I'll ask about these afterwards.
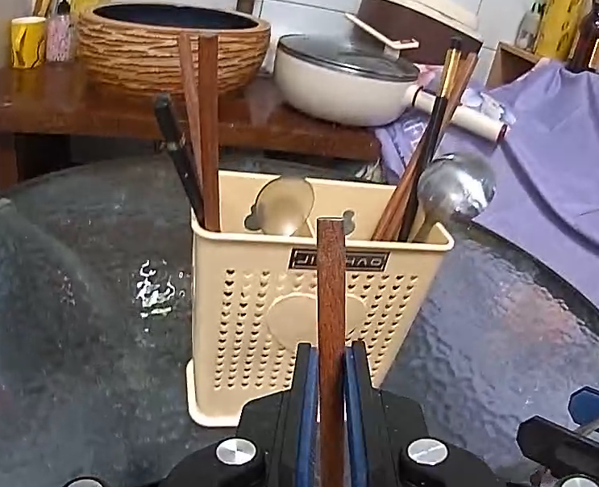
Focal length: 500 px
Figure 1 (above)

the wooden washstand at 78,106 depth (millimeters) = 770
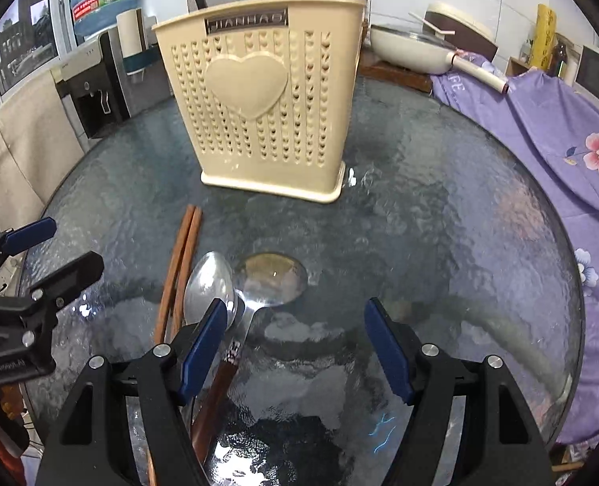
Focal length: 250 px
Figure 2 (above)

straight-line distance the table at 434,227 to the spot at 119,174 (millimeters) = 356
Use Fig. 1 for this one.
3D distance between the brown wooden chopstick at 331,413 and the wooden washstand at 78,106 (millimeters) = 809
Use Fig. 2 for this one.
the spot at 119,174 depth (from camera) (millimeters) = 240
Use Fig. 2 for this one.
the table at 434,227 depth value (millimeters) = 188
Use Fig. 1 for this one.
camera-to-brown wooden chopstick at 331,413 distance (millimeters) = 118
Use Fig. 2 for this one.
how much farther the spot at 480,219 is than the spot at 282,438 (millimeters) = 93
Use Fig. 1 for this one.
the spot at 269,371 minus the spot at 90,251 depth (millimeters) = -152
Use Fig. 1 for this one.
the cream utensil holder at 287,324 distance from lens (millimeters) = 273
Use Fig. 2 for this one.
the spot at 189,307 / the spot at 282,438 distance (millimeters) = 97
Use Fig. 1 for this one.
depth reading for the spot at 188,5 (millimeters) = 1013
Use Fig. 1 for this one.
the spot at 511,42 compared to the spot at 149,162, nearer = spot at 149,162
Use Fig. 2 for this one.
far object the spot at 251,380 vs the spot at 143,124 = spot at 143,124
